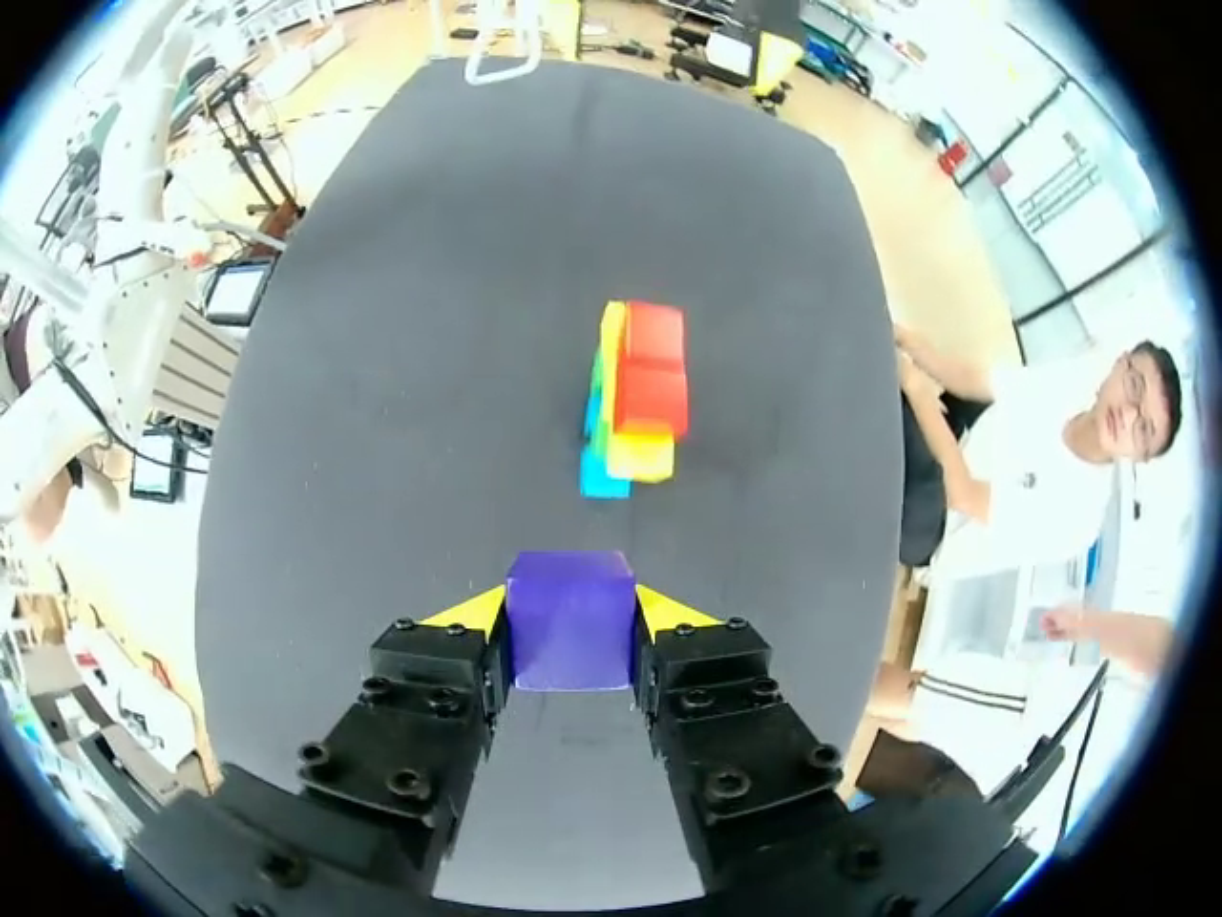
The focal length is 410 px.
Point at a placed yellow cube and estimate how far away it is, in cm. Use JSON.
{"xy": [638, 457], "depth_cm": 20.9}
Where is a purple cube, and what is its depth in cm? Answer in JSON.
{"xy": [569, 600], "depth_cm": 8.5}
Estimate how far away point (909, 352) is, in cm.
61.0
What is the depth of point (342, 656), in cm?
24.2
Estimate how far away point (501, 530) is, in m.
0.276
